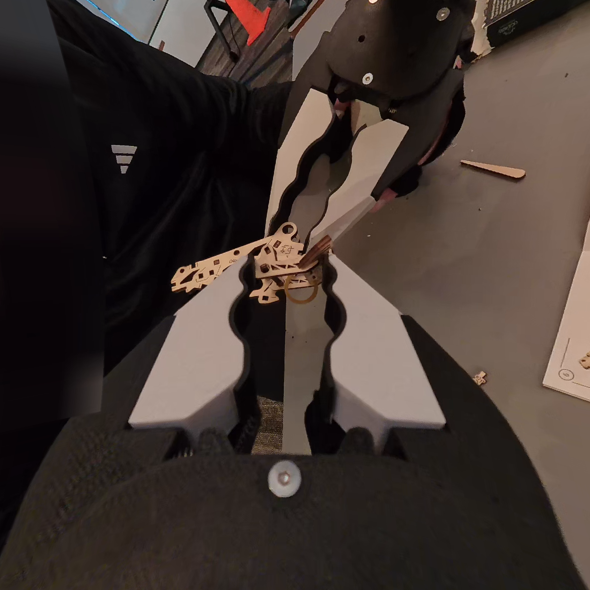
(1) Is the wooden wedge at pixel <493, 169> less than 0.4 metres out from the lens?
Solution: yes
(2) Which one is farther, camera-wise: the point at <566, 477> or the point at <473, 284>?
Solution: the point at <473, 284>
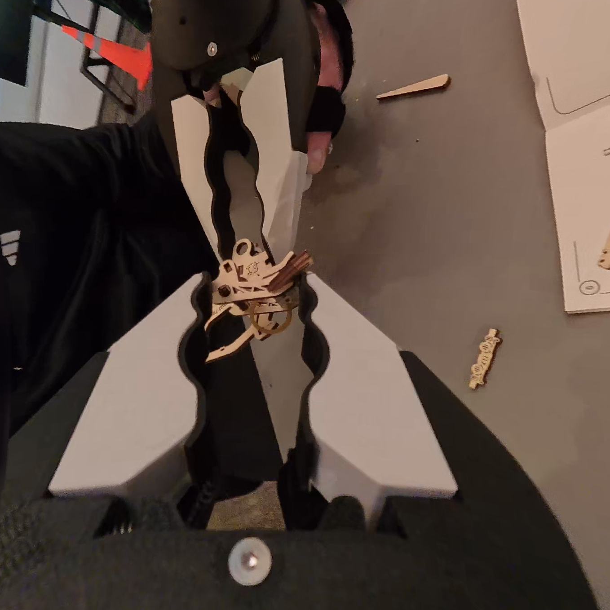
(3) Is the wooden stick at pixel <413, 87> less than 0.1 metres out from the lens?
Solution: no
(4) Which one is farther, camera-wise: the point at <354, 302> or the point at <563, 332>?
Solution: the point at <354, 302>
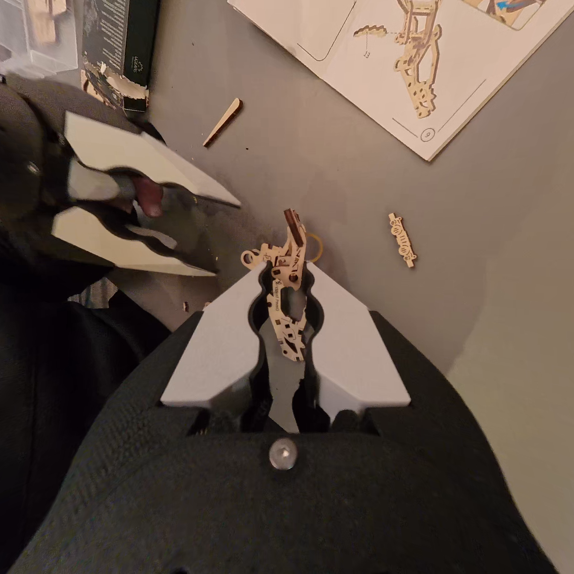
(5) Is the model at pixel <287, 310> less than 0.09 metres out from the lens?
Solution: no
(6) Which one is farther, camera-wise: the loose wooden wedge at pixel <223, 121> or the black box at pixel <121, 53>?
Solution: the black box
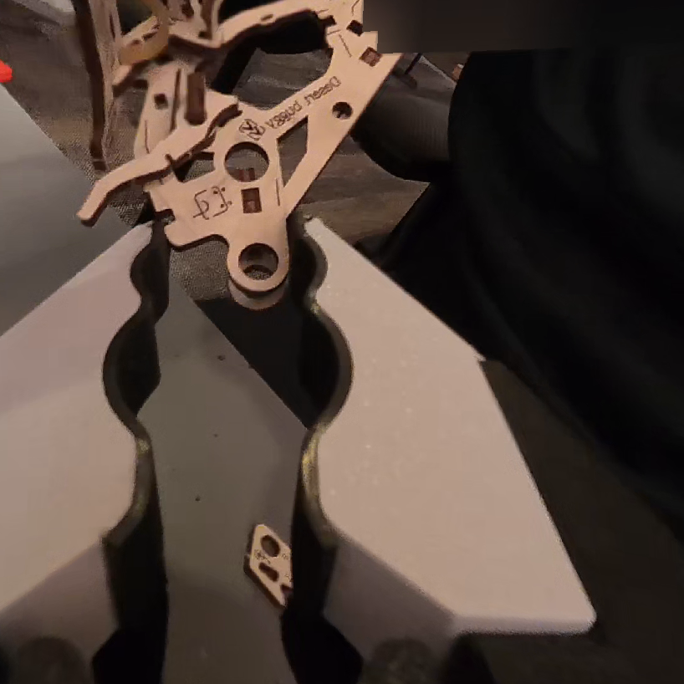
(7) Is the wooden model at pixel <214, 101> less than 0.08 metres out from the lens?
Solution: no
(8) Which one is farther, camera-wise: the tiny plate at pixel <268, 560> or the point at <53, 369>?
Solution: the tiny plate at pixel <268, 560>
